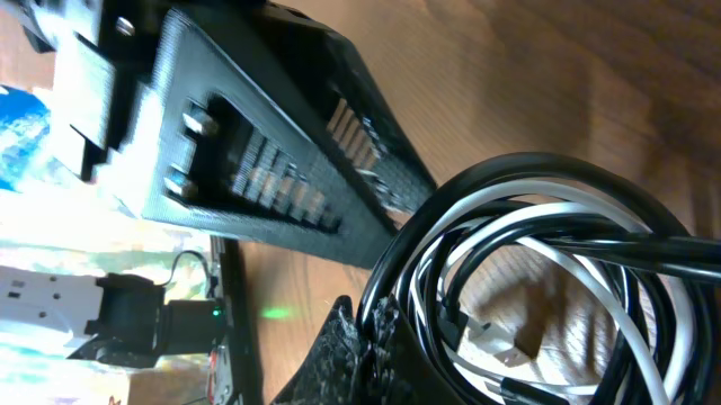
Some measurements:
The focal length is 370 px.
Prompt: What's the range from the camera to the spot at pixel (568,131) (cm)?
Response: 15.8 cm

Prompt: What's the range from the camera to the spot at pixel (350,363) (cm)?
Response: 6.4 cm

Prompt: What's the range from the camera to the spot at pixel (240,330) (cm)?
Response: 43.3 cm

Prompt: What's the range from the camera to the spot at pixel (268,361) (cm)?
Response: 37.7 cm

Prompt: What's the range from the camera to the spot at pixel (372,48) (cm)?
Response: 31.1 cm

Prompt: What's the range from the camera to the spot at pixel (563,222) (cm)?
Response: 9.6 cm

